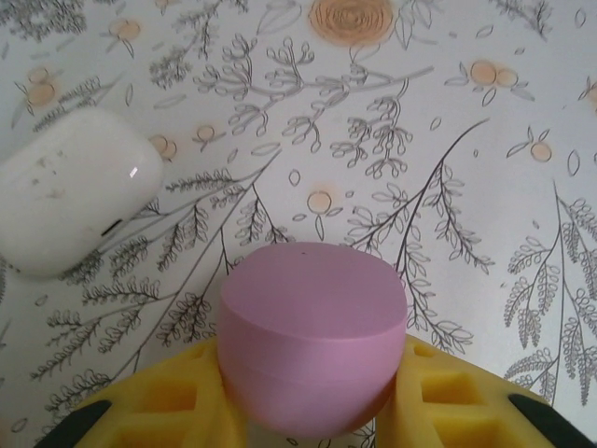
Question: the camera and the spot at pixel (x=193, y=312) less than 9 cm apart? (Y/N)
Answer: N

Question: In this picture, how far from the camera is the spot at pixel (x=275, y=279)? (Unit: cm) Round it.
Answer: approx. 7 cm

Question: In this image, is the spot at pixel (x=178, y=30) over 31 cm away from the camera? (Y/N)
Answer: N

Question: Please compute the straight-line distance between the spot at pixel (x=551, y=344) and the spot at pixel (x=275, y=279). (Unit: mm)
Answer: approx. 99 mm

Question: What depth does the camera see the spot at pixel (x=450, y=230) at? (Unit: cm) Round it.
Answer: approx. 13 cm

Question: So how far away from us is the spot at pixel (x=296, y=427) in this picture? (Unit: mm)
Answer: approx. 64 mm

